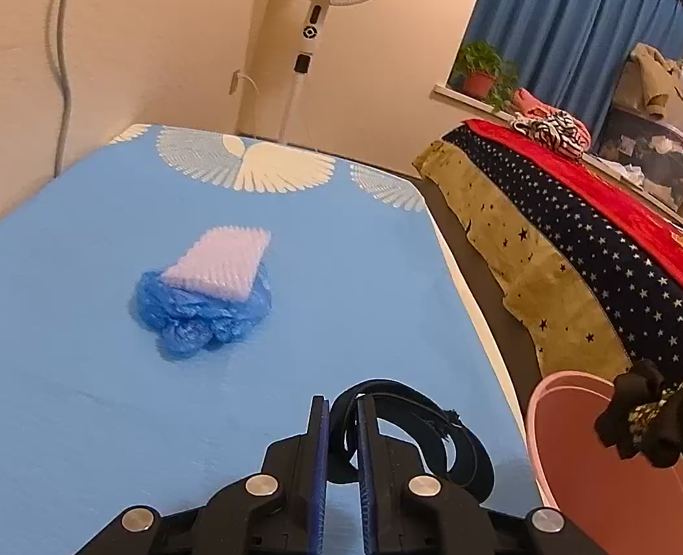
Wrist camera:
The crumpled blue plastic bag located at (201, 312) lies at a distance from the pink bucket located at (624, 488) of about 0.468 metres.
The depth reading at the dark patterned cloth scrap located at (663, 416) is 0.129 metres.
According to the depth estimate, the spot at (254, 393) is 0.224 metres from the camera.
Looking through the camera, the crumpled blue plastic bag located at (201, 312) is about 0.242 metres away.
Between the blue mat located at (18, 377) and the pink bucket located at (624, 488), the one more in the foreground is the blue mat.
